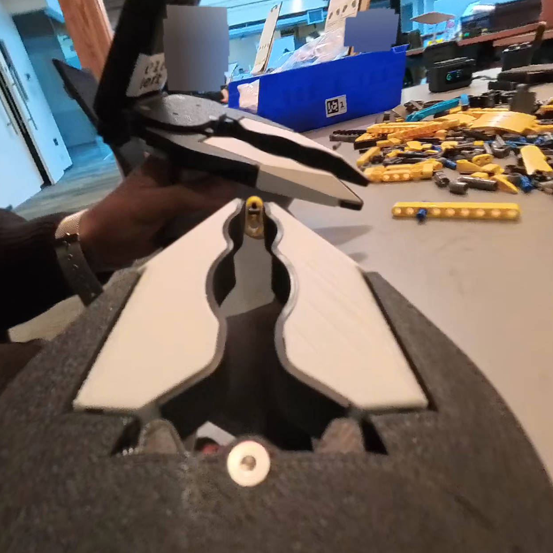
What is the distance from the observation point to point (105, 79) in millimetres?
214

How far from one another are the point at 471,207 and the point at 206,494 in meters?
0.23

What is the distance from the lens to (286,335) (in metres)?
0.08

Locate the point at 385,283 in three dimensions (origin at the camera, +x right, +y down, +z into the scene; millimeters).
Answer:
(28, 1, 94)

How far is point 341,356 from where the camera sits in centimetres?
7.6

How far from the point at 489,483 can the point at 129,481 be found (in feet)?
0.17

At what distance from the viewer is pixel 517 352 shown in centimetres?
13.4

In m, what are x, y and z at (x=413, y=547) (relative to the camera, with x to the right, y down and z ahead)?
(0.017, 0.033, 0.049)

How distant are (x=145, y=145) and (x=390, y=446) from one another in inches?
8.47

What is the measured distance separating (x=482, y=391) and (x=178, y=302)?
0.07 metres

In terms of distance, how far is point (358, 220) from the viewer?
0.25 metres

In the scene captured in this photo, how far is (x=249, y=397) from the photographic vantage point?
0.458ft

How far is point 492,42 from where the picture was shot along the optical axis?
7.058 ft

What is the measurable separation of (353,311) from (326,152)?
181 millimetres

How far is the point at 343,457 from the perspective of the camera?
5.7 centimetres

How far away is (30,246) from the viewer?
0.24 m

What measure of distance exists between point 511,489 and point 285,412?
0.04 m

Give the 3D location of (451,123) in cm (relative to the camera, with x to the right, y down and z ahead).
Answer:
(18.5, -16.6, 37.2)
